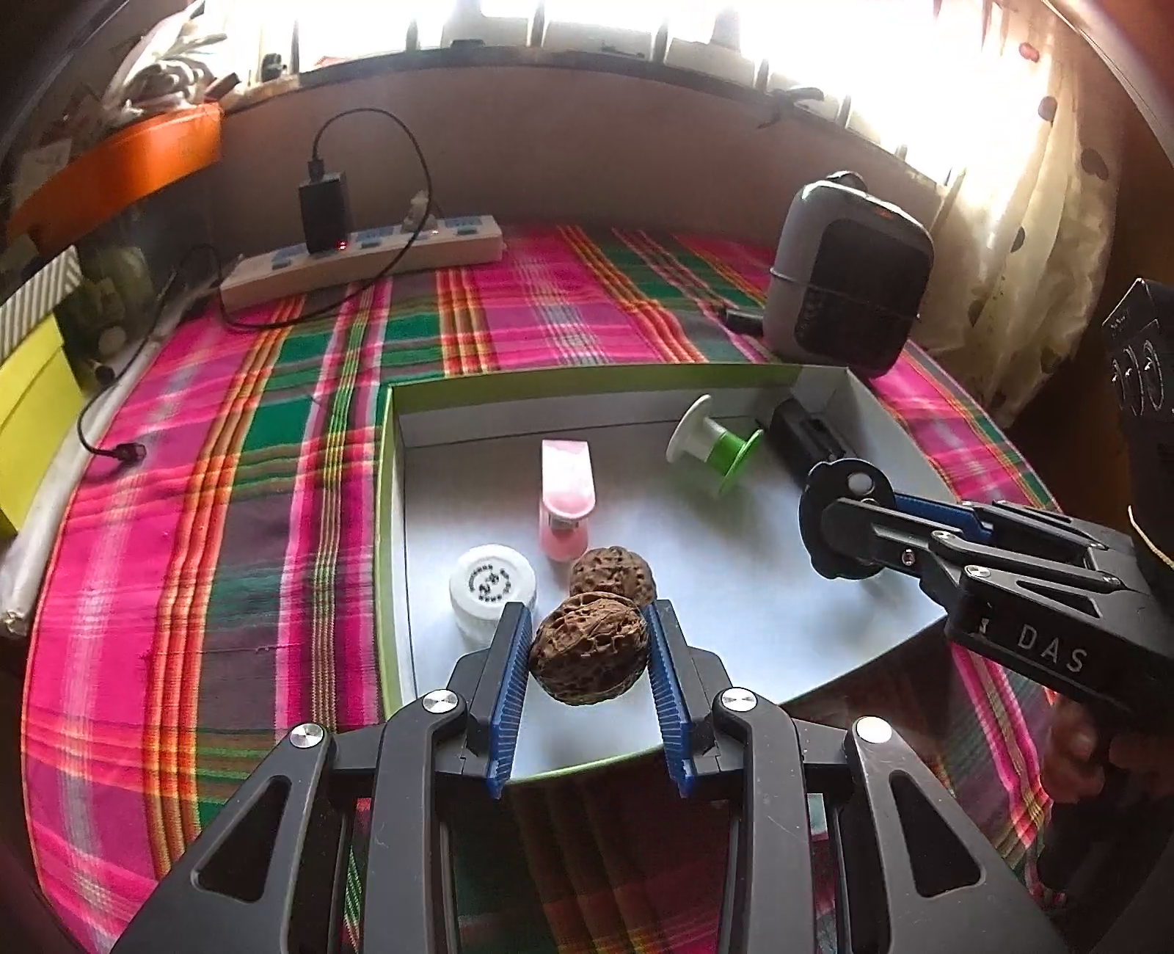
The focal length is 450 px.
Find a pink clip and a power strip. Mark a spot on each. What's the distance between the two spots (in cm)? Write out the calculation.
Pink clip: at (569, 485), depth ≈ 15.4 cm
Power strip: at (470, 240), depth ≈ 32.0 cm
Difference across the image ≈ 22.7 cm
Depth difference = 32.0 − 15.4 = 16.6 cm
Total distance = √(difference across the image² + depth difference²) = √(22.7² + 16.6²) = 28.1 cm
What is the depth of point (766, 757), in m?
0.06
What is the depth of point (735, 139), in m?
0.40
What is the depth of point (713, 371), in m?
0.20
